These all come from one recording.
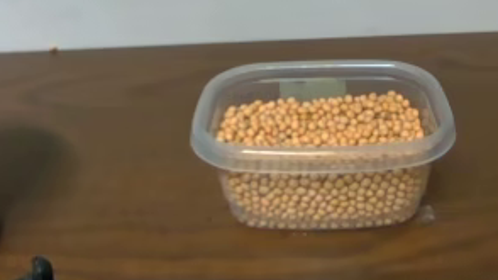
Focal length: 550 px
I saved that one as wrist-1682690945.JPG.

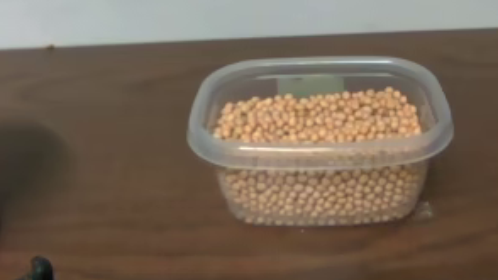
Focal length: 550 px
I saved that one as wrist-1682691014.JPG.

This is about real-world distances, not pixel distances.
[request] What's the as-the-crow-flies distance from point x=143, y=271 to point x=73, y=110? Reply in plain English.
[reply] The distance is about 21.7 centimetres.
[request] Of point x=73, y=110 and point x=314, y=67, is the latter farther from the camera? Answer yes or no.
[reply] no
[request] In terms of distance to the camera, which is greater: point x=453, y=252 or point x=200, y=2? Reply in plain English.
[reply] Point x=200, y=2 is further.
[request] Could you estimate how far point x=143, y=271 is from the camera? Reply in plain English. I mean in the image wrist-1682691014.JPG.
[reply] 33.5 centimetres or so.
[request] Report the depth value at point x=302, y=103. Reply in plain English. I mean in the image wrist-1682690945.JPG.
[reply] Close to 37.8 centimetres.
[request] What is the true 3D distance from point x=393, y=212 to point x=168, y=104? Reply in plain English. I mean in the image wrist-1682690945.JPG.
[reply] Just about 25.1 centimetres.
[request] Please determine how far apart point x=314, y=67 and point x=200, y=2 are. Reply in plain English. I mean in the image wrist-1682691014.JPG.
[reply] It's about 25.1 centimetres.
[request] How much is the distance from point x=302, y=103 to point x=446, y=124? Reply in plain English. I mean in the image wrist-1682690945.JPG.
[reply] Somewhere around 10.7 centimetres.
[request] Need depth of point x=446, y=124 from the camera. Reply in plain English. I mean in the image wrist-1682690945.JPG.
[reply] The depth is 30.5 centimetres.
